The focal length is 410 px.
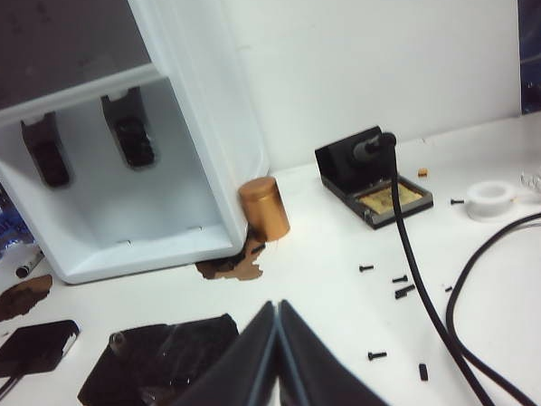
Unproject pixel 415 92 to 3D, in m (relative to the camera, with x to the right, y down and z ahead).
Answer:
(0.208, -0.158, 0.593)

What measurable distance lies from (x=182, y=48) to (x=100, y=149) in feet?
0.521

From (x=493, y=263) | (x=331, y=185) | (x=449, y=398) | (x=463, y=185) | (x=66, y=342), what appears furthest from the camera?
(x=331, y=185)

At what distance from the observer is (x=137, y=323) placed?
0.410 meters

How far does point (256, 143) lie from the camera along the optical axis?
1.924 feet

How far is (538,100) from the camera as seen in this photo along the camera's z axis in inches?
23.29

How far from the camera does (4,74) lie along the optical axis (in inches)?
15.00

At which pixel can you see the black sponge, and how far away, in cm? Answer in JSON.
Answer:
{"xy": [160, 358], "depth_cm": 31.2}

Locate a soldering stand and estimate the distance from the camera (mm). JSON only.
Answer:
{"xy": [373, 178], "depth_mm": 494}

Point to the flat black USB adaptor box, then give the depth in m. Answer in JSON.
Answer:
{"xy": [30, 346], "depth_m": 0.394}

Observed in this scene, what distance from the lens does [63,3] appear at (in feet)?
1.125

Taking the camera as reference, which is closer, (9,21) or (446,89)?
(9,21)

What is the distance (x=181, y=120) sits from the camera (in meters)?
0.433

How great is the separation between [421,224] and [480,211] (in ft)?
0.184

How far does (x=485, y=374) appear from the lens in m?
0.262

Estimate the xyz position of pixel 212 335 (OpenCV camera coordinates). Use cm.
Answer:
(-4.5, 10.1, 31.5)

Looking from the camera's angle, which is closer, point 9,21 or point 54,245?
point 9,21

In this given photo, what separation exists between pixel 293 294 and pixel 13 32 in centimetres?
34.1

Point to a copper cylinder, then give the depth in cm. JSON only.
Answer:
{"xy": [265, 208], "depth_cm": 46.1}

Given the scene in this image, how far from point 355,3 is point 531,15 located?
0.233 metres

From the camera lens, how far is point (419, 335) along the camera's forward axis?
303 mm

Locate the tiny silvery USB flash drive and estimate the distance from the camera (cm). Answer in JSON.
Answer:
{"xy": [116, 339], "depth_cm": 34.4}
